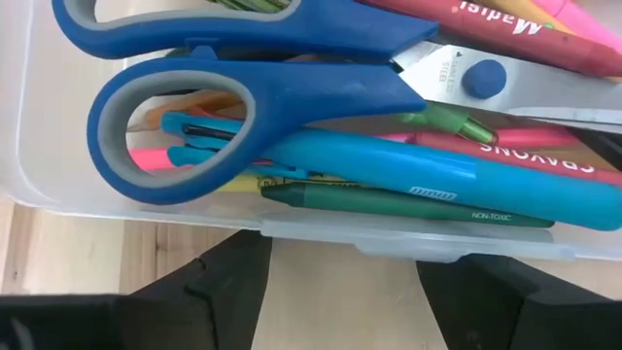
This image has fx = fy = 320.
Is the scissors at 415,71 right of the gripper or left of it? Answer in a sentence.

From the hand's current position, the scissors at 415,71 is to the right.

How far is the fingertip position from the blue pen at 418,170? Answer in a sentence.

The Euclidean distance from the gripper fingertips to the blue pen at 418,170 is 2 inches.

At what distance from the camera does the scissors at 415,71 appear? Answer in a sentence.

The camera is separated from the scissors at 415,71 by 3 inches.

